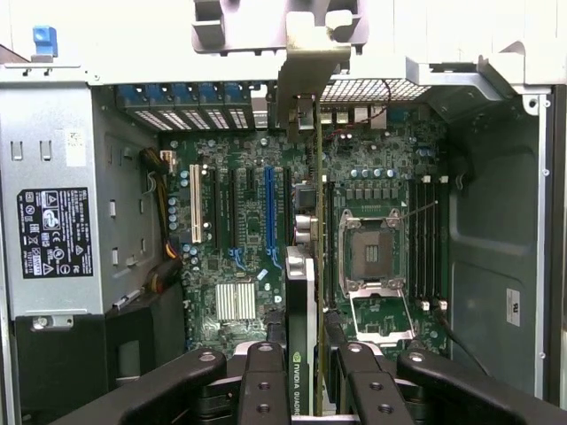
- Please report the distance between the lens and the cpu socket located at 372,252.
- 40.3 centimetres
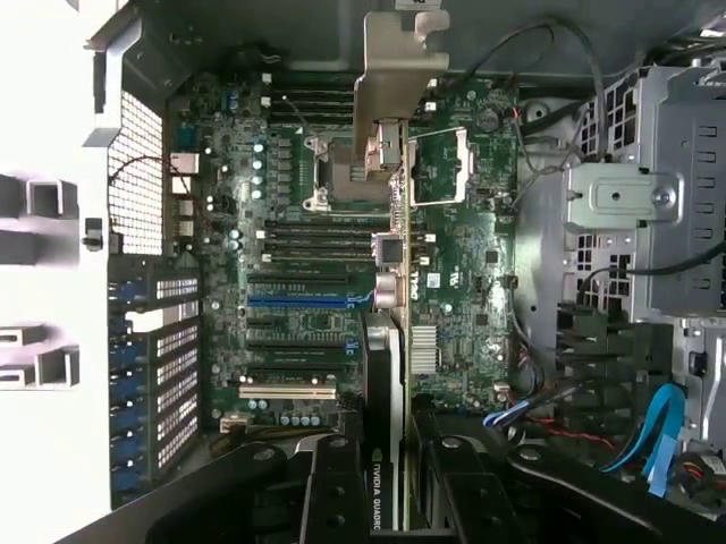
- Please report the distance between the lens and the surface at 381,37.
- 11.8 centimetres
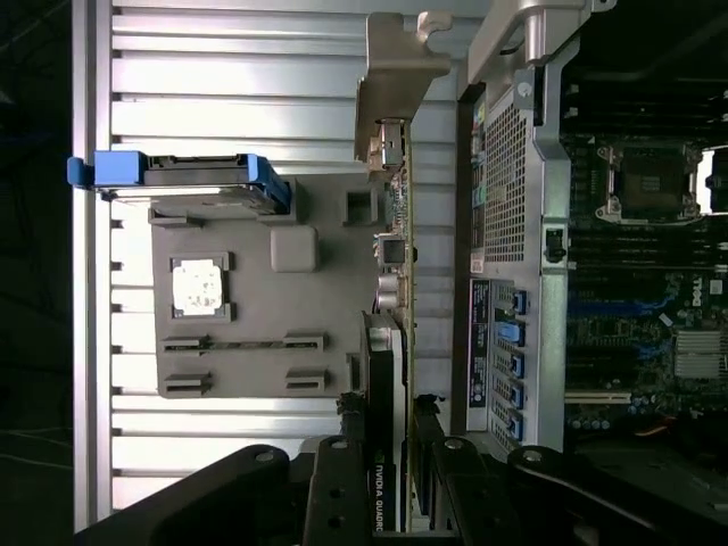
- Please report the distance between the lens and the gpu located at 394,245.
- 15.0 centimetres
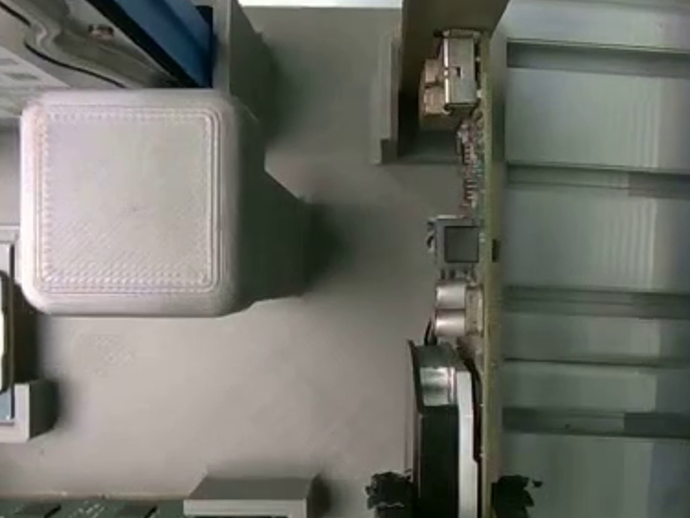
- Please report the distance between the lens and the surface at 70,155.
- 9.2 centimetres
